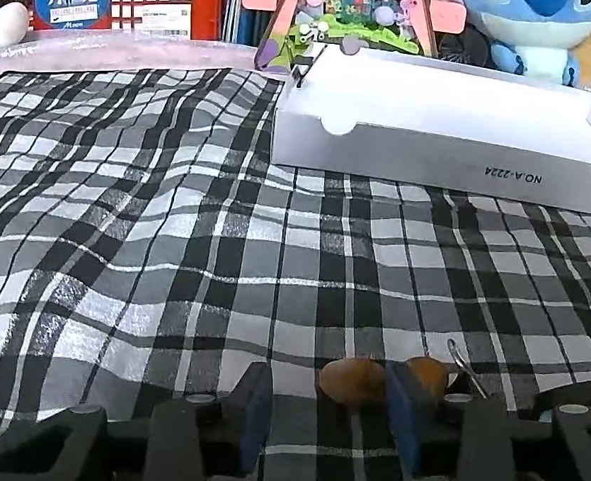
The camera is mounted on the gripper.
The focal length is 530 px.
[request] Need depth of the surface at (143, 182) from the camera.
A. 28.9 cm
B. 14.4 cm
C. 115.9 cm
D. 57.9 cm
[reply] A
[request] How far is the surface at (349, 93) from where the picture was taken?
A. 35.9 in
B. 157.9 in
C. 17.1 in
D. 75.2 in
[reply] C
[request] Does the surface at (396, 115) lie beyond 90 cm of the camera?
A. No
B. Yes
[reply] A
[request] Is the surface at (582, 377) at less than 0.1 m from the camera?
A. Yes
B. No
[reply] B
